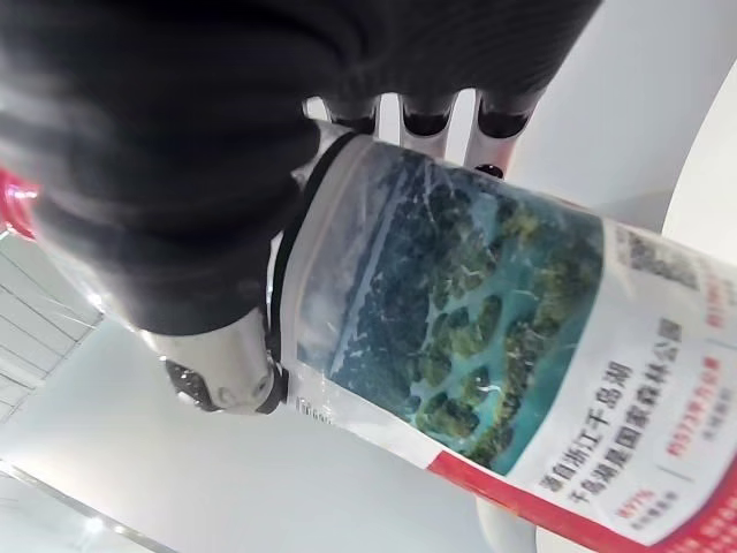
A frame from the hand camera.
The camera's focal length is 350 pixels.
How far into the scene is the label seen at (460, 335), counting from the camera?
0.071 meters.
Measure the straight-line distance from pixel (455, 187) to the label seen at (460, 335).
0.033 meters.
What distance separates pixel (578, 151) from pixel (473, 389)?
0.880 meters.
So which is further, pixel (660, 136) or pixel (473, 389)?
Pixel (660, 136).
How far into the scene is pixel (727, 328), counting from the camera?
0.063 meters.
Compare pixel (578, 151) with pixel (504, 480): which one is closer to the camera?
Pixel (504, 480).
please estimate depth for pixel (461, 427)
0.073 meters.
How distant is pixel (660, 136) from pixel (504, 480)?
0.897 meters.
